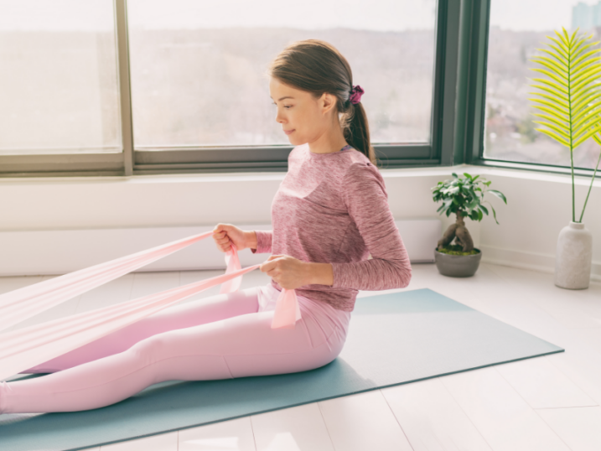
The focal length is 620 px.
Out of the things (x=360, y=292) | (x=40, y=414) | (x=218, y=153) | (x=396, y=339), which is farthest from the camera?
(x=218, y=153)

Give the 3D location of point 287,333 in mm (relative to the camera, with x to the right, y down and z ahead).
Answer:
(-38, 301, 1740)

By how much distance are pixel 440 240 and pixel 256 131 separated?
1130mm

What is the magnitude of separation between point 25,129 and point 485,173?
7.89 feet

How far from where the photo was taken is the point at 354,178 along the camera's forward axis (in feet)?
5.32

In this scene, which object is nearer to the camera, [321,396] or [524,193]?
[321,396]

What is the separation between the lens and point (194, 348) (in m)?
1.65

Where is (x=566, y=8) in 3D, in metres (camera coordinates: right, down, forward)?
(1.32, -1.08, 3.18)

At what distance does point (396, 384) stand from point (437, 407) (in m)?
0.16

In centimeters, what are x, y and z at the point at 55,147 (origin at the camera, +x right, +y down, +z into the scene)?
(-127, -40, 316)

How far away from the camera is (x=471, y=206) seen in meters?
3.01

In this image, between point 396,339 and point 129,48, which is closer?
point 396,339

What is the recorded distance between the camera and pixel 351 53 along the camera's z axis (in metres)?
3.40

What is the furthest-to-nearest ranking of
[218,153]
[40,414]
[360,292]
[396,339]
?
[218,153], [360,292], [396,339], [40,414]

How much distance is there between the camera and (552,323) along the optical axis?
2483mm

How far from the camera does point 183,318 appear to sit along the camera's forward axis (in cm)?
185

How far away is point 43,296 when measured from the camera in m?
1.73

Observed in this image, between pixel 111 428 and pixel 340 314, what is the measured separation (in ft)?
2.28

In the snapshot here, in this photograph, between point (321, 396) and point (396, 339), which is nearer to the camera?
point (321, 396)

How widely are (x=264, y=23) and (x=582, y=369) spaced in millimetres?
2245

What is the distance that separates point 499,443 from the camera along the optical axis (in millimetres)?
1609

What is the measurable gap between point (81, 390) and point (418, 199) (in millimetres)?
2205

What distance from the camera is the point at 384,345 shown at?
86.5 inches
